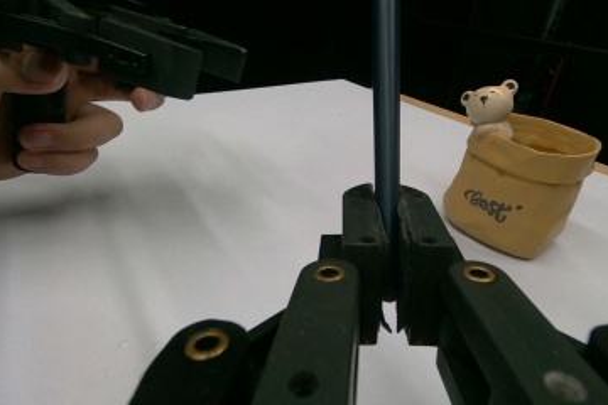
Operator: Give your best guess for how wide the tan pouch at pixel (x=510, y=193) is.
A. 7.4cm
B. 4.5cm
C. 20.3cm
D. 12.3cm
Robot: A
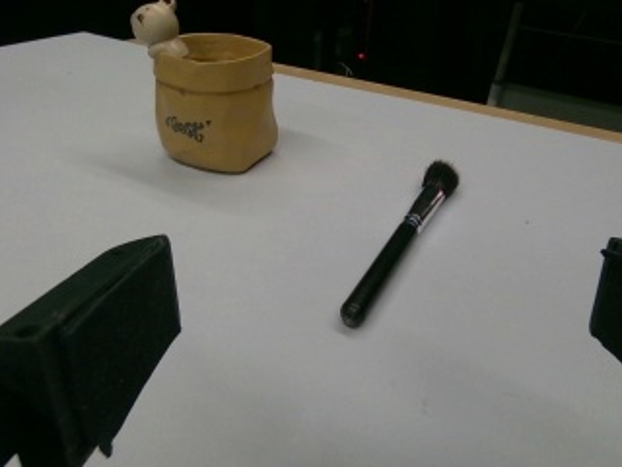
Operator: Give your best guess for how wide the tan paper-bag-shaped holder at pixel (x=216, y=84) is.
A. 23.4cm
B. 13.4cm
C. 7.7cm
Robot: C
